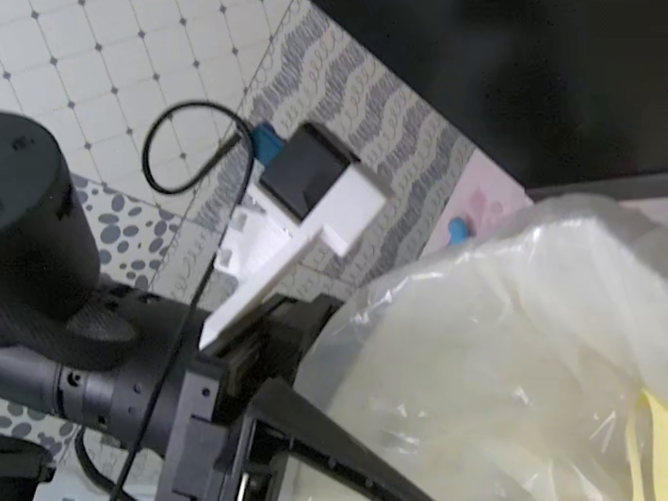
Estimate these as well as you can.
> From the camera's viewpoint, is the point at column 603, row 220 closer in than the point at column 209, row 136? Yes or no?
yes
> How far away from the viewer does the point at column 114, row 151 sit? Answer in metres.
0.695 m
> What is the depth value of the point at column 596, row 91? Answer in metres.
0.238 m
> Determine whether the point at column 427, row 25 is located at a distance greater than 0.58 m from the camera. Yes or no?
no
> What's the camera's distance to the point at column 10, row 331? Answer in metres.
0.241 m
